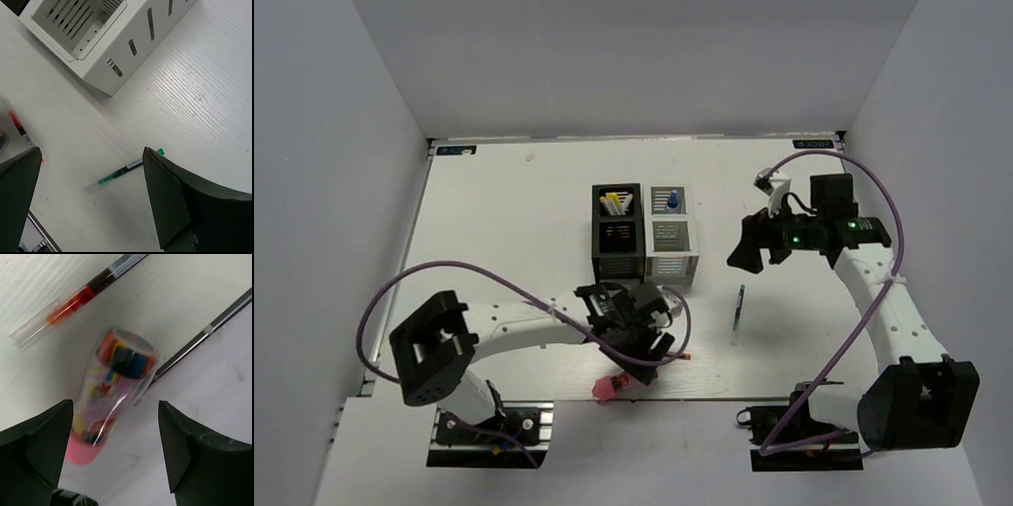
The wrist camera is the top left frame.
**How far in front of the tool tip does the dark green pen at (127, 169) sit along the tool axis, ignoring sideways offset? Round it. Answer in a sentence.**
In the pointing direction, the distance still to close between the jaws and the dark green pen at (127, 169) is 7 centimeters.

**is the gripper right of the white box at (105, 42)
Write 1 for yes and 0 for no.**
0

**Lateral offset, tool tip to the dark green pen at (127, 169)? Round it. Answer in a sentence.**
For the fingers to line up with the dark green pen at (127, 169), the hand should shift 5 centimeters to the right.

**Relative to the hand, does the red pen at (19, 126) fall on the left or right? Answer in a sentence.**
To bring the tool in line with the red pen at (19, 126), nudge it left.

